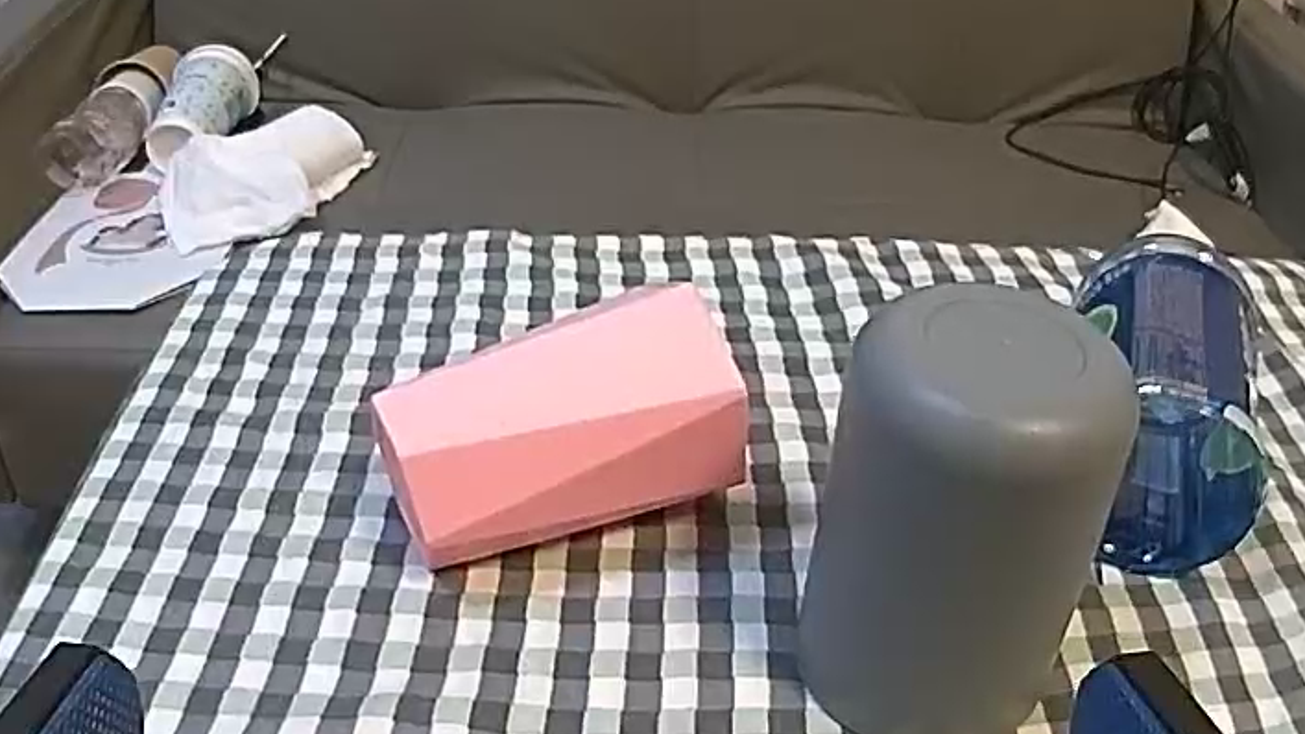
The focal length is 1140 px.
Would the pink box at (600, 415) turn out too wide for fingers spreading to 10 cm?
A. No
B. Yes
A. No
In this wrist-camera shot, is the blue bottle to the right or the left of the pink box at (600, 415)?
A. left
B. right
B. right
